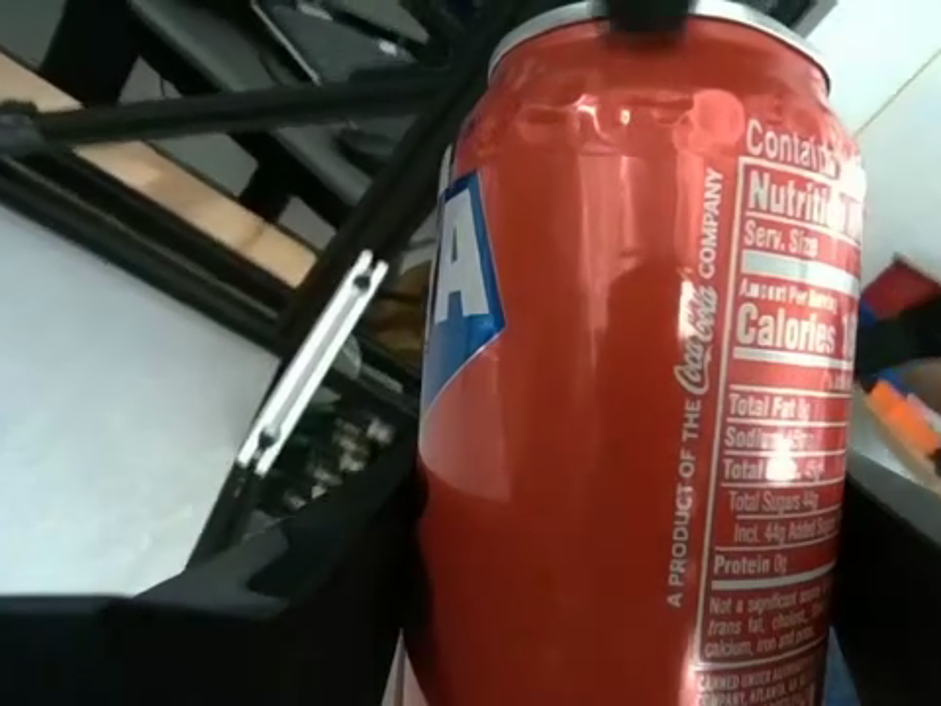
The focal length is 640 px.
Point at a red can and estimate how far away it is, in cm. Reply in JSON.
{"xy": [638, 379], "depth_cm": 7.4}
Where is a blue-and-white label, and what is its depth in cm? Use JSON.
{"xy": [463, 302], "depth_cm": 8.5}
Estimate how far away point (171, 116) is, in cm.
36.8
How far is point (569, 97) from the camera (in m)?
0.078
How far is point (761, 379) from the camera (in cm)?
7.6
